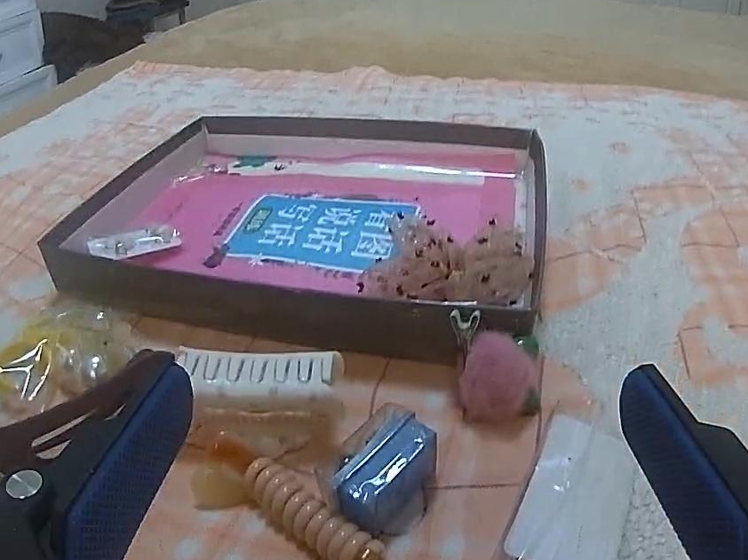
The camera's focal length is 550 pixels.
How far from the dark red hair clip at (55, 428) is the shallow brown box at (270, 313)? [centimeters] 12.2
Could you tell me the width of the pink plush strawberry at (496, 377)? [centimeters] 3.5
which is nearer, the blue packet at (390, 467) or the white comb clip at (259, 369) blue packet
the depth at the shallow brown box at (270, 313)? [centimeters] 26.6
